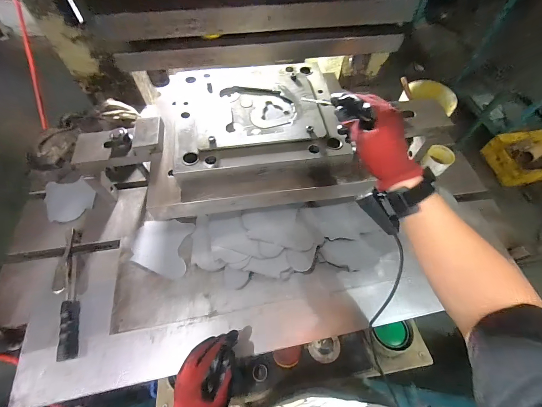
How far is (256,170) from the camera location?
481 mm

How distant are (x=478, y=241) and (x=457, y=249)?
24 millimetres

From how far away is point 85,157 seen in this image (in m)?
0.545

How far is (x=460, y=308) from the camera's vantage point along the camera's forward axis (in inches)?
12.01

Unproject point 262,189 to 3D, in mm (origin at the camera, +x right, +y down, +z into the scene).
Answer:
(-16, -28, 505)

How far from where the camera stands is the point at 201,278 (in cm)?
54.8

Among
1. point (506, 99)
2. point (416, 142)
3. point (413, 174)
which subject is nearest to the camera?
point (413, 174)

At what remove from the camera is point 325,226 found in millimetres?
553

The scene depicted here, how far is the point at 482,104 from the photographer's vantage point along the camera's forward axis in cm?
191.4

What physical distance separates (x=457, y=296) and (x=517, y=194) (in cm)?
188.6

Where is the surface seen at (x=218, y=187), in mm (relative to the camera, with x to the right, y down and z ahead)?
(-98, -30, 488)

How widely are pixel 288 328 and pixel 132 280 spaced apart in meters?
0.331

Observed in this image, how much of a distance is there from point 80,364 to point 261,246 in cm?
38.7

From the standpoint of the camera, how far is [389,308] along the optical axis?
1.771 ft

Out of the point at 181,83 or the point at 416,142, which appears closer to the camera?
the point at 181,83

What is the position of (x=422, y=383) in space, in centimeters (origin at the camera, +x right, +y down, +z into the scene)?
(46.8, 55.5, 81.2)

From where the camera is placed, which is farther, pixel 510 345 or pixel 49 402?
pixel 49 402

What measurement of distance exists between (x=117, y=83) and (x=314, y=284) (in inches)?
30.83

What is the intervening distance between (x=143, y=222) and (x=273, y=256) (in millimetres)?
328

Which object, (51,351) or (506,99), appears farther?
(506,99)

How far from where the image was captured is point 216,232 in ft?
1.819

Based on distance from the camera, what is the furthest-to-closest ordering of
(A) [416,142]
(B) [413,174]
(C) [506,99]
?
(C) [506,99]
(A) [416,142]
(B) [413,174]

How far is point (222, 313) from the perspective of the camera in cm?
51.3
